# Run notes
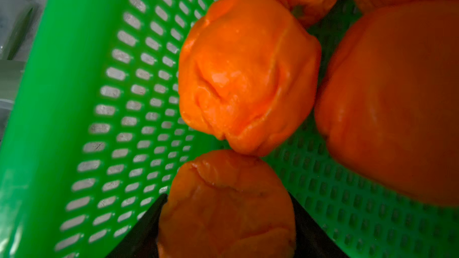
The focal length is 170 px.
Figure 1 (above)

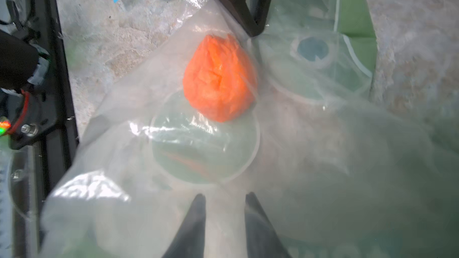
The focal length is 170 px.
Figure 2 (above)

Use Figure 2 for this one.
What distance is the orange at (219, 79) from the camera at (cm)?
It's about 13.2 cm away.

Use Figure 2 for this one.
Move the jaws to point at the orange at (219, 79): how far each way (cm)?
0.3 cm to the left and 4.6 cm up to line up with the orange at (219, 79).

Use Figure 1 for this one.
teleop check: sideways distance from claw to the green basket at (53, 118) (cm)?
It comes to 6.3 cm to the left.

